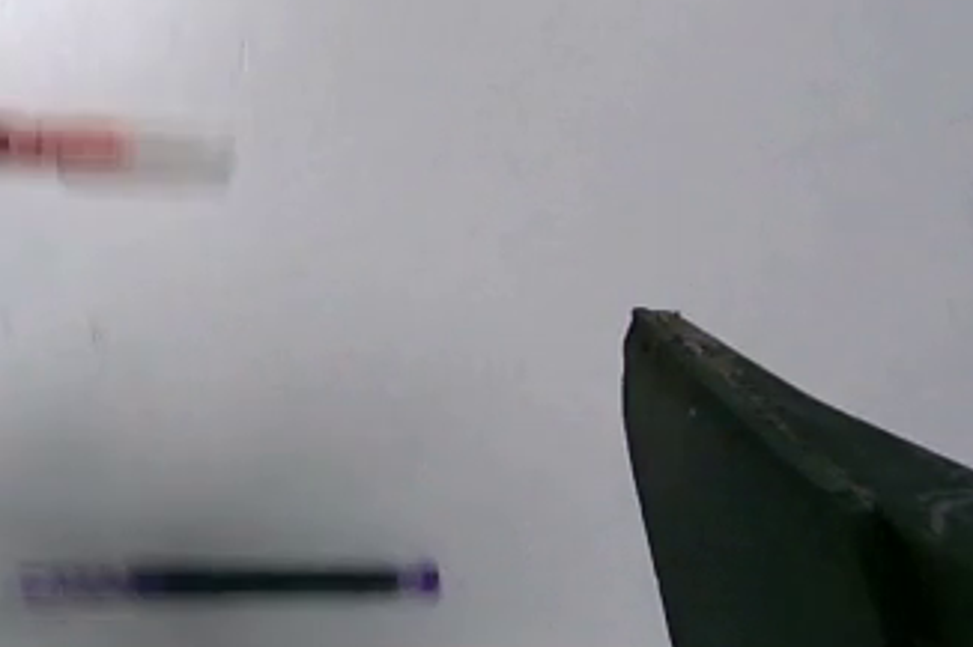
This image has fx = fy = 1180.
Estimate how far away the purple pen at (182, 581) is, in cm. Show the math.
True size ≈ 11.2 cm
Edge pixels: (22, 584), (440, 577)
Size in pixels = √((440 - 22)² + (584 - 577)²) = 418 px
Depth = focal length · true size / size in pixels = 1180 · 11.2 / 418 = 31.6 cm
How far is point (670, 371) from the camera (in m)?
0.129
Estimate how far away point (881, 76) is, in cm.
37.0
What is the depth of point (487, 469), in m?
0.331
